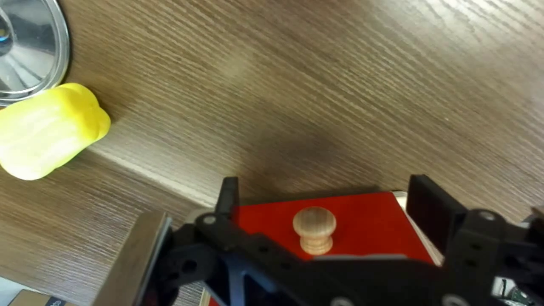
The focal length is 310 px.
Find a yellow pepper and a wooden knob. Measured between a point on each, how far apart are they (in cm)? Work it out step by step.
Yellow pepper: pixel (55, 122), depth ≈ 17.7 cm
Wooden knob: pixel (314, 243), depth ≈ 17.0 cm
Difference across the image ≈ 16.0 cm
Depth difference = 17.7 − 17.0 = 0.7 cm
Distance = √(difference across the image² + depth difference²) = √(16.0² + 0.7²) = 16.0 cm
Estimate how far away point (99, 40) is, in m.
0.191
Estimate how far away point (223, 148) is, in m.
0.220
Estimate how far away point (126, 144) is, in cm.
22.1
